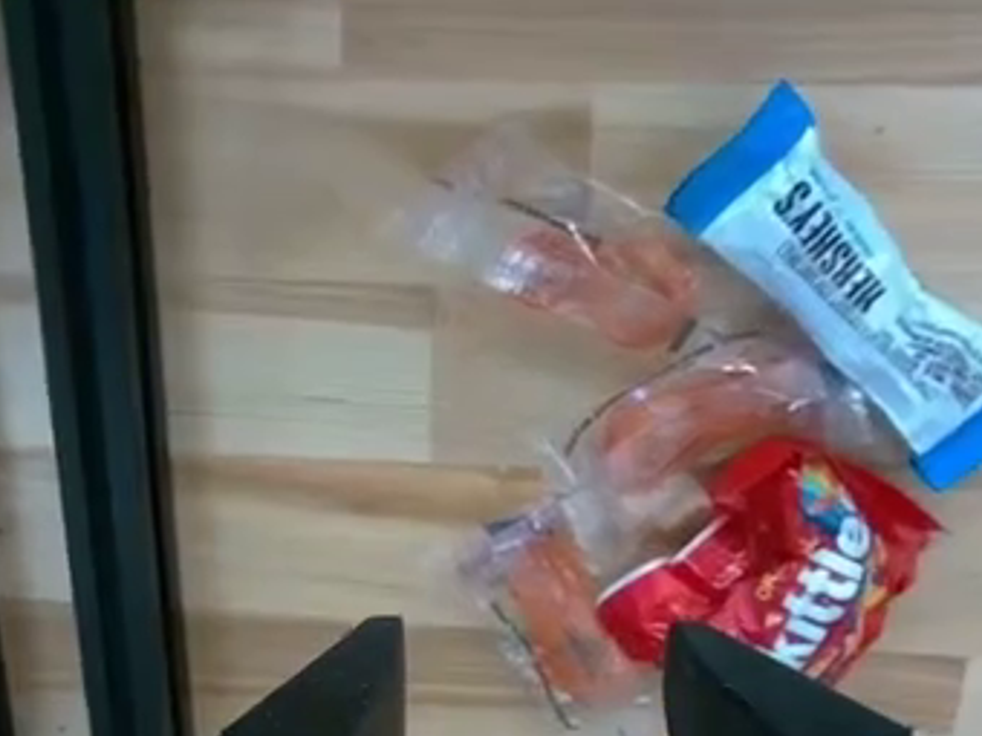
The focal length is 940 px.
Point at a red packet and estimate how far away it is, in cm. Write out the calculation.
Pixel: (769, 564)
Edge pixels: (708, 521), (859, 660)
Apparent span = √((859 − 708)² + (660 − 521)²) = 205 px
True span ≈ 4.6 cm
Depth = focal length × true span / apparent span = 940 × 4.6 / 205 = 21.1 cm
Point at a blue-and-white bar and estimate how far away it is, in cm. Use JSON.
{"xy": [867, 287], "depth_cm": 19.4}
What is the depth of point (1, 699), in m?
0.26
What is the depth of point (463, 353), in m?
0.22
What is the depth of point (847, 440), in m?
0.20
